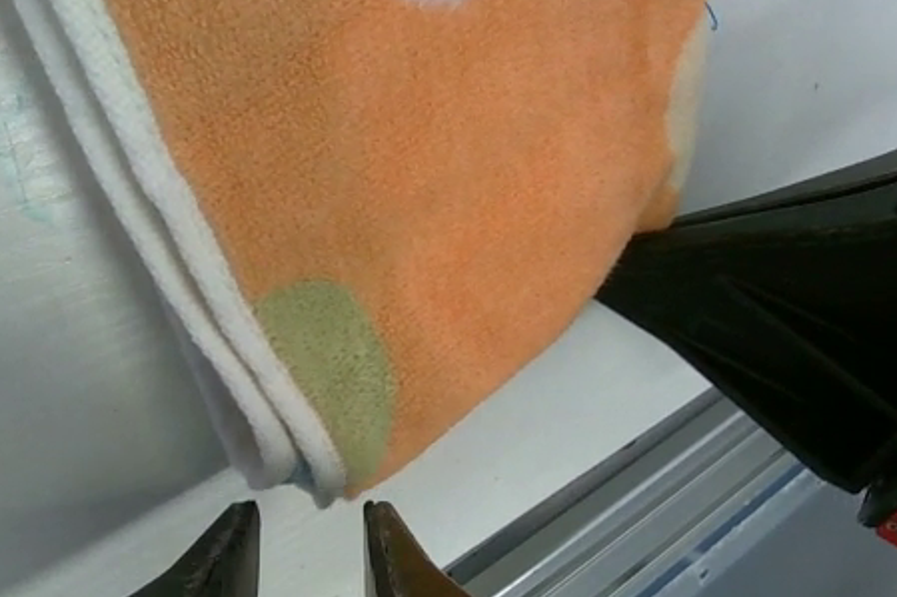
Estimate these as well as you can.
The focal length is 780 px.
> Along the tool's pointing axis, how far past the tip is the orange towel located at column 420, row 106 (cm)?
4.9 cm
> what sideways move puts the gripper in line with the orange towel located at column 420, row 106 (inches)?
right 0.8 in
